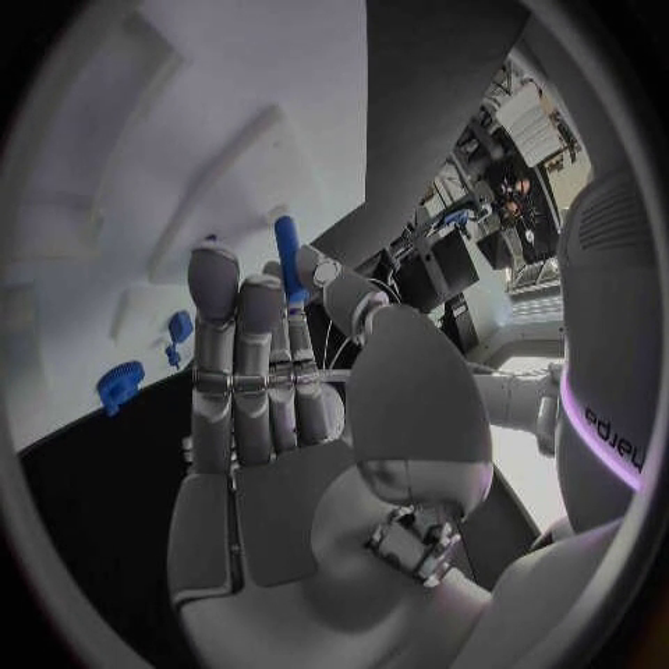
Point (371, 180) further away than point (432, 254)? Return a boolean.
false
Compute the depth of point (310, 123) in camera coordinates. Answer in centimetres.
7.4
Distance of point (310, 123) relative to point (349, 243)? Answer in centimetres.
25.7
